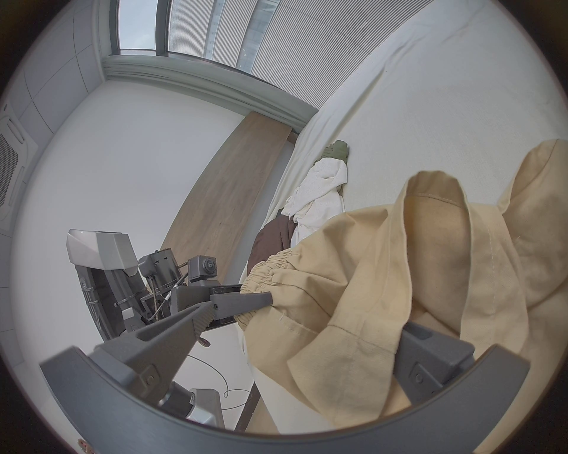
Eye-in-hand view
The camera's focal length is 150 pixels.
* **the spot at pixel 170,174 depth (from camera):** 83.3 cm
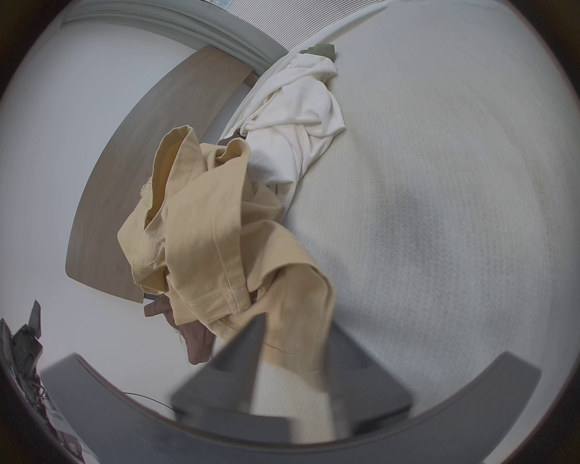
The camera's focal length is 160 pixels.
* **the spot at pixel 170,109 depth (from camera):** 50.4 cm
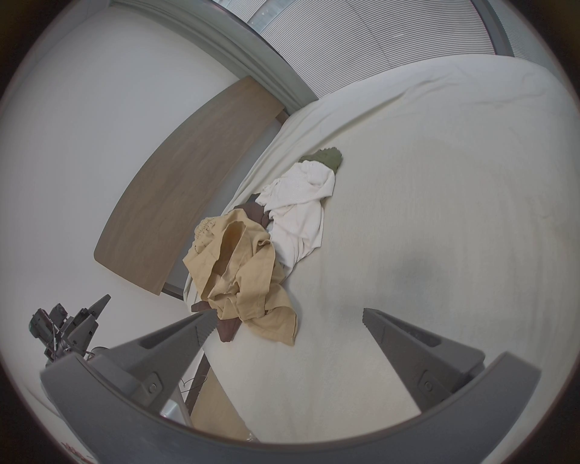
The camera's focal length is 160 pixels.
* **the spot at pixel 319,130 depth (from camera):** 53.1 cm
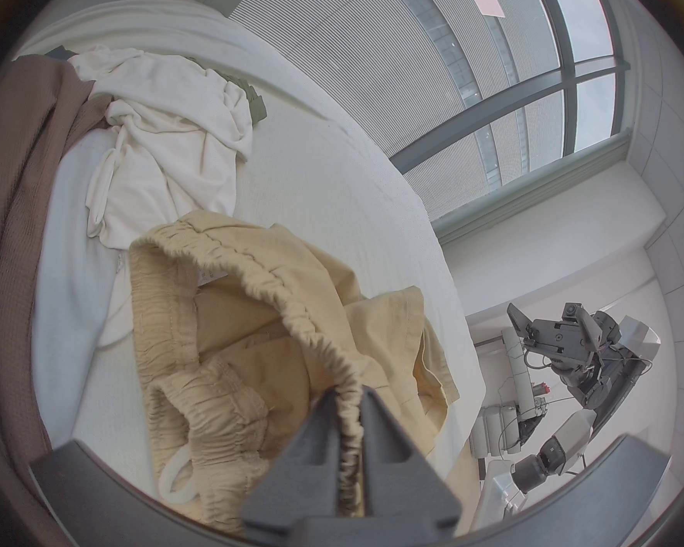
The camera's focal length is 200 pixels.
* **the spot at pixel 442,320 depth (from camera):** 54.7 cm
